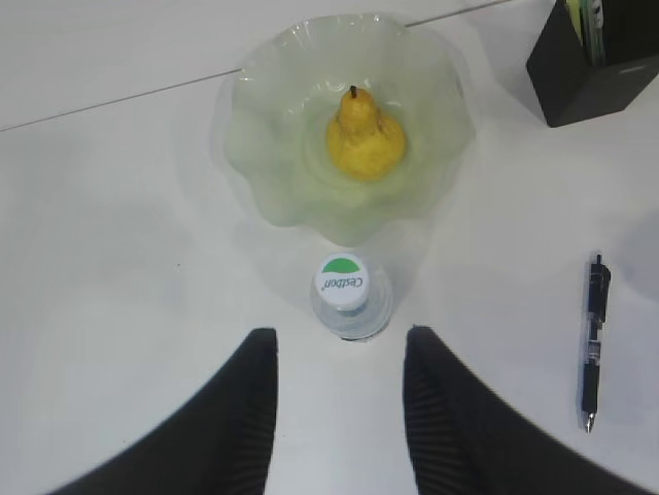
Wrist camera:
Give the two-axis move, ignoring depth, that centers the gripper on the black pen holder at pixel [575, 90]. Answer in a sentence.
To center the black pen holder at pixel [575, 90] on the tool axis, the gripper moves 19.7cm right and 3.0cm up.
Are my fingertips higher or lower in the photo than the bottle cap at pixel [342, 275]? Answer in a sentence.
The fingertips are lower in the photo.
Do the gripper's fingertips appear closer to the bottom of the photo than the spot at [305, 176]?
Yes.
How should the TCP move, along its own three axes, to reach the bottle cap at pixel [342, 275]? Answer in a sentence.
The hand-frame displacement from the fingertips to the bottle cap at pixel [342, 275] is 0.4cm right, 5.6cm down and 16.1cm forward.
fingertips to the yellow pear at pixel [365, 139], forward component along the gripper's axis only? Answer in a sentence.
Looking down the gripper's axis, the fingertips are behind the yellow pear at pixel [365, 139] by 32.8cm.
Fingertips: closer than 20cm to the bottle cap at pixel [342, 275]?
yes
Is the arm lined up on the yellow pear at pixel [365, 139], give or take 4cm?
yes
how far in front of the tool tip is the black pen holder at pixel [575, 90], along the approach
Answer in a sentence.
Only counting the approach direction, the black pen holder at pixel [575, 90] is forward of the fingertip plane by 33.4cm.
